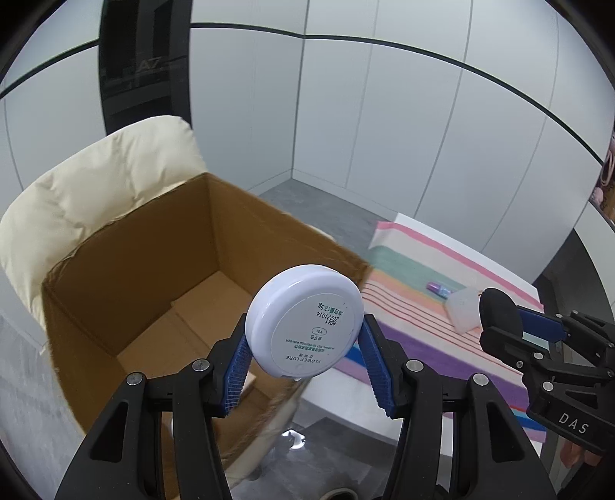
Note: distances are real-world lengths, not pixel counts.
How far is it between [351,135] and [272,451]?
1.50m

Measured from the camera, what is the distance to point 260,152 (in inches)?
48.99

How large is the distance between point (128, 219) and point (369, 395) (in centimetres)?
40.5

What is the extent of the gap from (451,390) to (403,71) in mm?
1297

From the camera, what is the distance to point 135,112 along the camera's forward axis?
61.00 inches

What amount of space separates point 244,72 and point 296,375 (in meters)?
1.22

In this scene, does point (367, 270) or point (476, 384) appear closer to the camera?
point (476, 384)

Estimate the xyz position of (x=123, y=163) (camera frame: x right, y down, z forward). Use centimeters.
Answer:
(-37.3, -19.6, 34.5)

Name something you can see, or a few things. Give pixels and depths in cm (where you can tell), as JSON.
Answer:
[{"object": "white powder compact", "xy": [304, 337], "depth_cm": 9.5}, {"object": "cream padded chair", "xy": [108, 173]}]

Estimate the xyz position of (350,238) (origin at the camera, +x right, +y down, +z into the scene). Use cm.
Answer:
(23.9, -11.5, 124.3)

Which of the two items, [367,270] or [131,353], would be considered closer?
[367,270]

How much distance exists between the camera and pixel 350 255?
240 mm

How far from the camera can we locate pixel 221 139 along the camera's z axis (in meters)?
0.98

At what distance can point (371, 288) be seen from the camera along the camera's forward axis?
0.42m

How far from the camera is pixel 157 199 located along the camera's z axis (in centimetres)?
26.2

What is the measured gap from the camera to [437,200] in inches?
44.16

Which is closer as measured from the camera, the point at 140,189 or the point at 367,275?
the point at 367,275

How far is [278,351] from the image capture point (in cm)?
9.2
